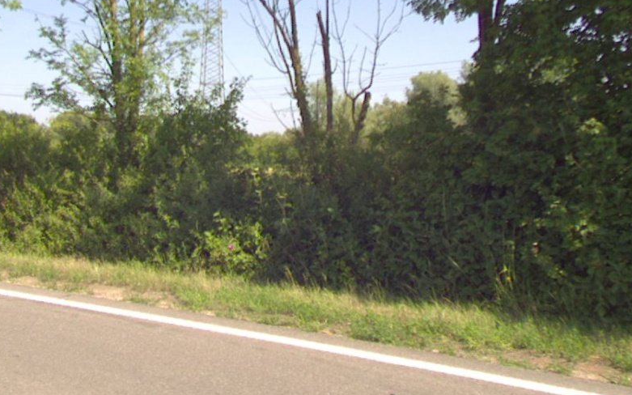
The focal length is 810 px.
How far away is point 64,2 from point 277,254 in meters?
5.51

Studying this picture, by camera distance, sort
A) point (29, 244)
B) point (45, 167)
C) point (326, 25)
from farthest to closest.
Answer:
1. point (45, 167)
2. point (29, 244)
3. point (326, 25)

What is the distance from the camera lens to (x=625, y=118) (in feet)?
24.3

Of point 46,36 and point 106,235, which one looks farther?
point 46,36

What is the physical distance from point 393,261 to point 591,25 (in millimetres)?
2747

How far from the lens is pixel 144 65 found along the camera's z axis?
413 inches

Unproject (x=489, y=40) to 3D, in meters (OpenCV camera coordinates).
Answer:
(1.66, -1.48, 7.94)

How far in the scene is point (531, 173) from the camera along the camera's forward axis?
751cm

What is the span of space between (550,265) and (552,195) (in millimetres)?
635

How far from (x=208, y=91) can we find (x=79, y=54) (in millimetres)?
1894

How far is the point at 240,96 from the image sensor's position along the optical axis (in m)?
11.4

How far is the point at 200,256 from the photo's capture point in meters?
9.51

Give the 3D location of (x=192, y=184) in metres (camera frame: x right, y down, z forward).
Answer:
(-1.55, -0.16, 10.02)

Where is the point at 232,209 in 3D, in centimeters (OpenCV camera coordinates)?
(-104, 14, 988)

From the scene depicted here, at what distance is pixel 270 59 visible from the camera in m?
10.6

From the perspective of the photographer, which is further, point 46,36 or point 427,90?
point 46,36

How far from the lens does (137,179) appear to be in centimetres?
1074

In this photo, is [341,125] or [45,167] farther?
[45,167]

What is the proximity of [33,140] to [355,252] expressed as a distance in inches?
302

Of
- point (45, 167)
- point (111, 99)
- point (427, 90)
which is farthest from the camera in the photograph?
point (45, 167)

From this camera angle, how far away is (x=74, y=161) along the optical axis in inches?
528

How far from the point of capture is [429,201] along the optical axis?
8585 mm

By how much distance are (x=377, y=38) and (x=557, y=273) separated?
4290 mm
